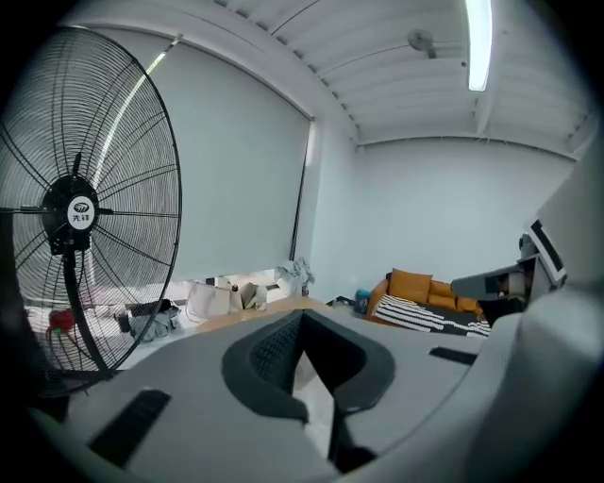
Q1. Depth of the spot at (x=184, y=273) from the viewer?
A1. Around 83 centimeters.

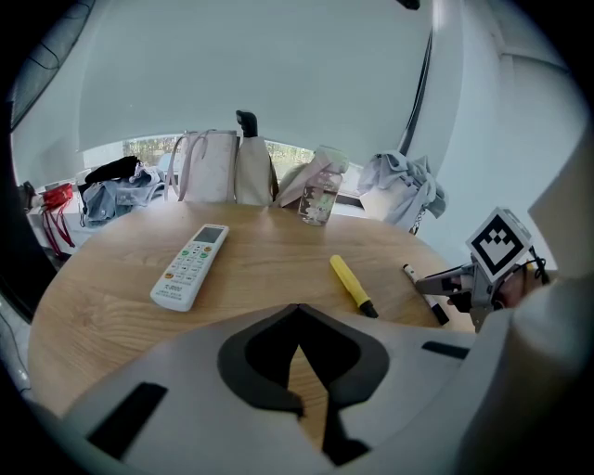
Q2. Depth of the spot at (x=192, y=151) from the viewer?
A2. Around 29 centimeters.

